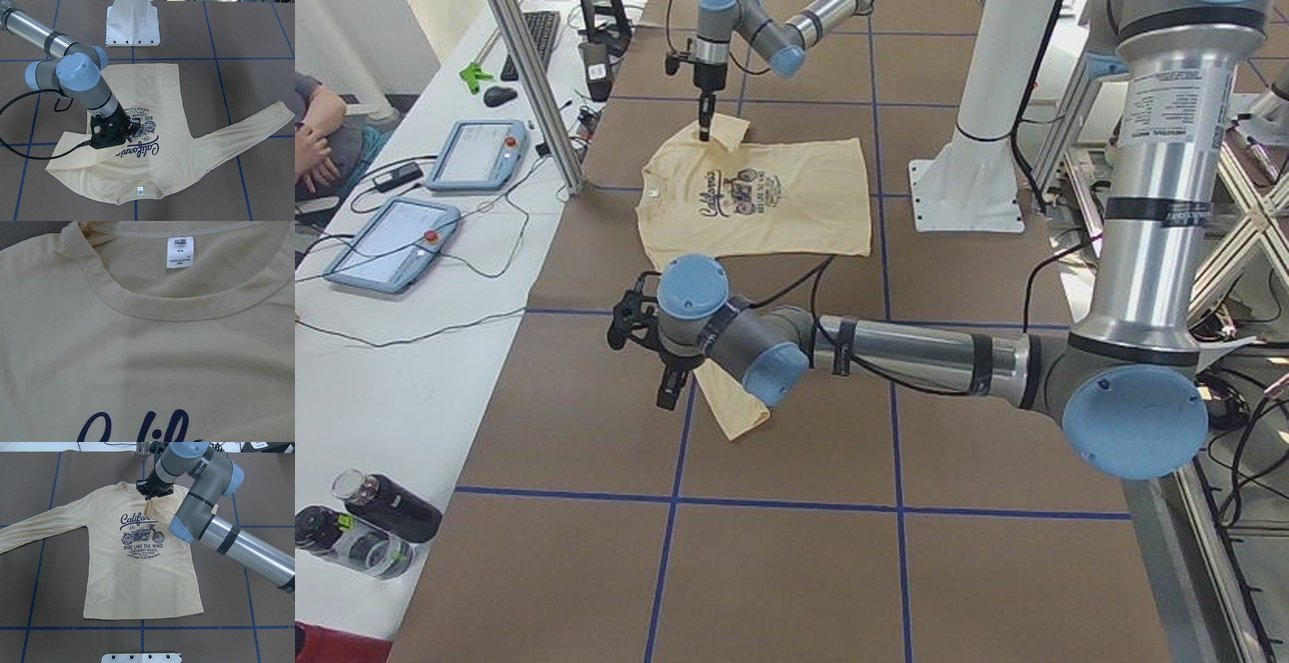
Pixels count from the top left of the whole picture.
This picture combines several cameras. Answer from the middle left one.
the neck label @ (181, 250) aperture needed ... 2.2 cm
